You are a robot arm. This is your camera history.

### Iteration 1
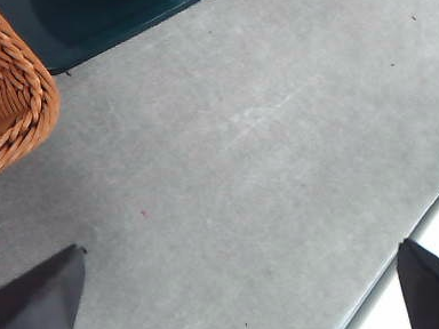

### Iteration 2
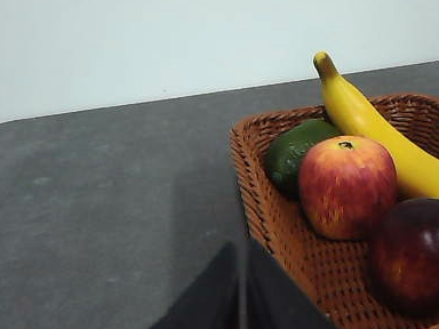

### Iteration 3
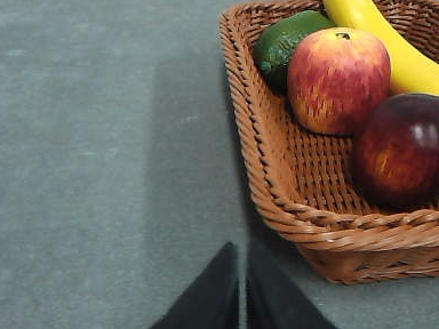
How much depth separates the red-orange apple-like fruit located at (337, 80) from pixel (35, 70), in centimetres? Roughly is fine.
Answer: 16cm more distance.
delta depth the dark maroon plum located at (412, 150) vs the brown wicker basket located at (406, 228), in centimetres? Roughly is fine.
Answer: It's 5cm farther away.
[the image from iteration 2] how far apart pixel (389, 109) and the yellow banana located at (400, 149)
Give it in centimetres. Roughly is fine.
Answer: Around 9cm.
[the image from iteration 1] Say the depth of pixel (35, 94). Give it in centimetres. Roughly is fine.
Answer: It's roughly 28cm from the lens.
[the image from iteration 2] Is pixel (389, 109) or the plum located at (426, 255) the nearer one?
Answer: The plum located at (426, 255) is closest.
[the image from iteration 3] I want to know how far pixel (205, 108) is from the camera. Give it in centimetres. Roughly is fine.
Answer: Looks like 42cm.
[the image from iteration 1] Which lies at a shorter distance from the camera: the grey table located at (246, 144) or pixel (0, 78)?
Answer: Pixel (0, 78) is nearer.
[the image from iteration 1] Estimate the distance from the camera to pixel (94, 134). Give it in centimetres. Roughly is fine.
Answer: Roughly 35cm from the viewpoint.
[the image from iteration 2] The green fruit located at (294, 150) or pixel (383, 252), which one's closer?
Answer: Pixel (383, 252) is nearer the lens.
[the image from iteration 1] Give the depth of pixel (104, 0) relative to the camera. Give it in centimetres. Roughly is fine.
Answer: Maybe 39cm.
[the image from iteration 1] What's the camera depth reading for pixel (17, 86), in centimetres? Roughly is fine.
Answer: 29cm, roughly.
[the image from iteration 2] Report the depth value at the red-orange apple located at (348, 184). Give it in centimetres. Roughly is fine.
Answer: It's roughly 34cm from the lens.
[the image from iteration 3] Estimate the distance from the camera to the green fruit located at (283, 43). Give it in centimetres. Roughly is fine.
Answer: Roughly 39cm.
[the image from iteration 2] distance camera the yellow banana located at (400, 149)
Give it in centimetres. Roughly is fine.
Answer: 39cm or so.
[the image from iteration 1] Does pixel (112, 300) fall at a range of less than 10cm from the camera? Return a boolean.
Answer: False
